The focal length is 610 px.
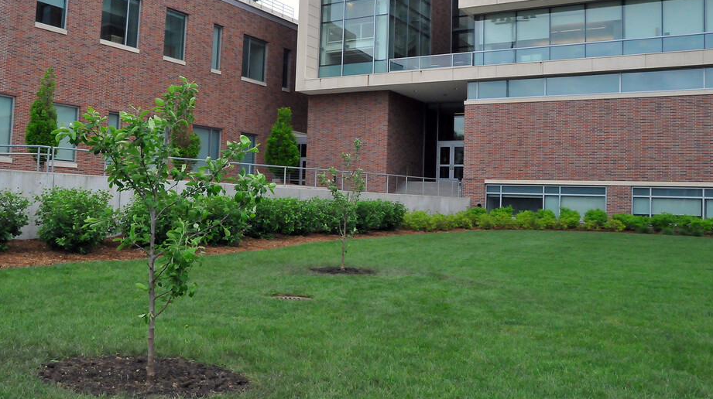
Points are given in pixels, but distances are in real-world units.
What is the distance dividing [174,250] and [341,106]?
27.5 metres

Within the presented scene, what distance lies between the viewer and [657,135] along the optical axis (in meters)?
25.2

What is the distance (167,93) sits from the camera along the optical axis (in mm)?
4941

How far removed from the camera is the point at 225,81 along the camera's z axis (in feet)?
93.1

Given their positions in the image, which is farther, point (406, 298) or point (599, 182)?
point (599, 182)

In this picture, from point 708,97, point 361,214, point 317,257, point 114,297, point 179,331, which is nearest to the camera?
point 179,331

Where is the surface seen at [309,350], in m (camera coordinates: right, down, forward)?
(-0.44, 1.39, 5.66)

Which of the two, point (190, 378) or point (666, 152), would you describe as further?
point (666, 152)

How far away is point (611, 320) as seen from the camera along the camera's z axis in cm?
741

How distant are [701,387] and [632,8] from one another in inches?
985

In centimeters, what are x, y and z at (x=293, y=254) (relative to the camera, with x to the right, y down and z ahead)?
(-137, 119, 1336)

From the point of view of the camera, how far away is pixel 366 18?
97.3 feet

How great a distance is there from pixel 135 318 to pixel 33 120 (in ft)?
46.0

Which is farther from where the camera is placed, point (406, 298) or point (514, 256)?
point (514, 256)

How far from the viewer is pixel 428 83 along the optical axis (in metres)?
28.9

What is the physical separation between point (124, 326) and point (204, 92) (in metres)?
22.3

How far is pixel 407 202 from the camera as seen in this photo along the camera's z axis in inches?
1012

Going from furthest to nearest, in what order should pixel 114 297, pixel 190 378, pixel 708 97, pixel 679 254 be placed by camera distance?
1. pixel 708 97
2. pixel 679 254
3. pixel 114 297
4. pixel 190 378

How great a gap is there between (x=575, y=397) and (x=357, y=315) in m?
3.21

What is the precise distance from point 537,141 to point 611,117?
315cm

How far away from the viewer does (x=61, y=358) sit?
16.9 ft

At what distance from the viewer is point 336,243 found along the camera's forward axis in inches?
622

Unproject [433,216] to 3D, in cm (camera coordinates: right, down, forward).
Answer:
(285, 65, 2290)
